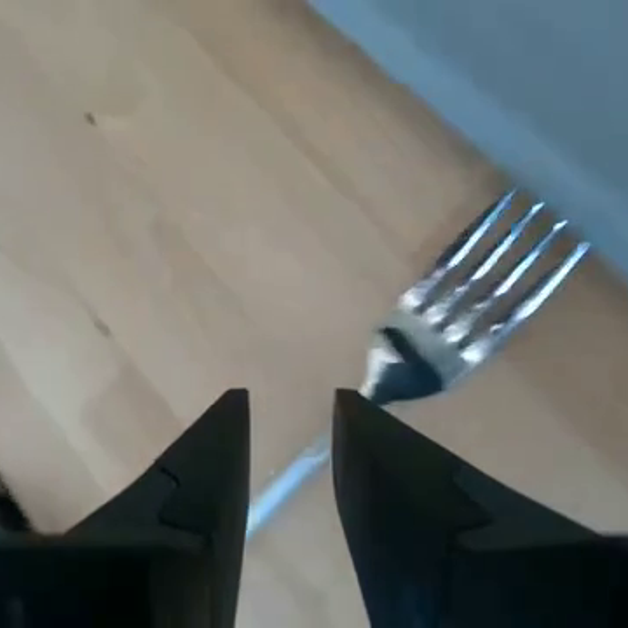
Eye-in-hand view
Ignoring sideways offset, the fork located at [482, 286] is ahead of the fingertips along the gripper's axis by 4.6 centimeters.
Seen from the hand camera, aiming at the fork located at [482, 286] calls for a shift up.
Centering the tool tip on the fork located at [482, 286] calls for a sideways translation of 5.3 centimeters to the right.
